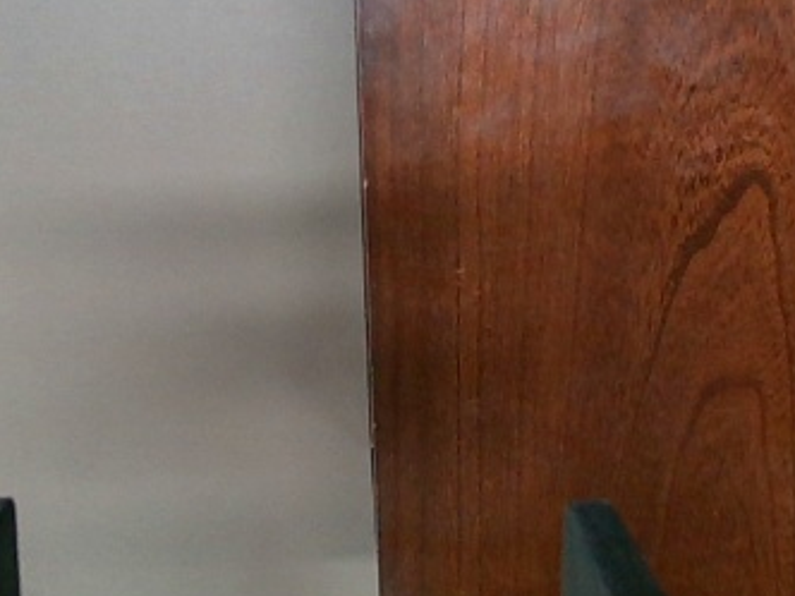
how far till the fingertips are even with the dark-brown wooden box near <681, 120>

8.3 inches

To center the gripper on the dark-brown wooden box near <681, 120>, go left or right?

Right

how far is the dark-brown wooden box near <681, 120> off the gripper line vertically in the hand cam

2.7 inches up

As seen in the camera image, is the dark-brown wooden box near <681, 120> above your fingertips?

Yes

